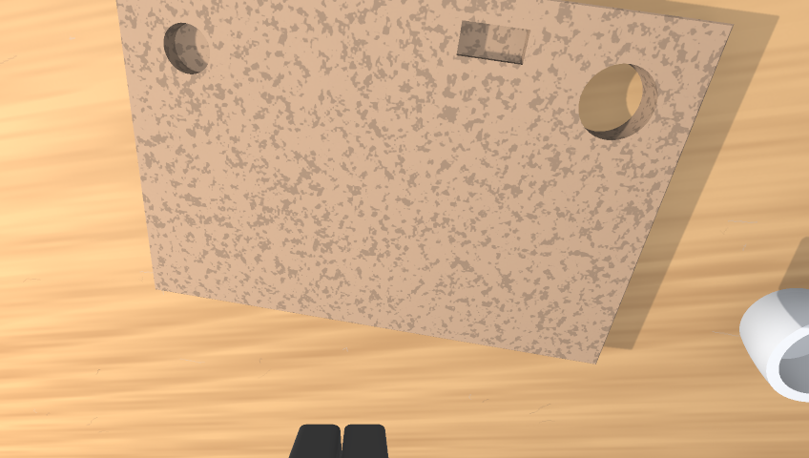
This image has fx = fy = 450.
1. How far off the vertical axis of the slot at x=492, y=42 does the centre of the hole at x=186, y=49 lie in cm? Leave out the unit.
9.3
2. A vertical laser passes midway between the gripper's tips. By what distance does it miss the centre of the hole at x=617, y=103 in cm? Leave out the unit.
8.8
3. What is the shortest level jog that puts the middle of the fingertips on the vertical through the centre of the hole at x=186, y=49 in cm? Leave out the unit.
9.5
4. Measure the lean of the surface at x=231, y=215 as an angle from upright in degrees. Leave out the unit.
90
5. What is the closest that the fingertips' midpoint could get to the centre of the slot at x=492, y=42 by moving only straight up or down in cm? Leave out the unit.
7.9
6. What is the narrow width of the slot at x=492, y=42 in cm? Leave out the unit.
0.9
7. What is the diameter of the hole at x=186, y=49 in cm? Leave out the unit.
1.5
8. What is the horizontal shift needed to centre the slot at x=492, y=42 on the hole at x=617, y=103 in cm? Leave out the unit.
4.1
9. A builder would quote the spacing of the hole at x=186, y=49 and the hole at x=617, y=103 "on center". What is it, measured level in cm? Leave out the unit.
13.1
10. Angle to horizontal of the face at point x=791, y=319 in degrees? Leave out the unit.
87
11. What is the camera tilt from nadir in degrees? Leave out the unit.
26
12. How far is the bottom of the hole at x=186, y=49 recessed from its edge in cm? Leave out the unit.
0.6
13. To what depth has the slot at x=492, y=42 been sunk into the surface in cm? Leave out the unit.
0.6
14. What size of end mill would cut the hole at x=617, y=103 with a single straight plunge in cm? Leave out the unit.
2.2
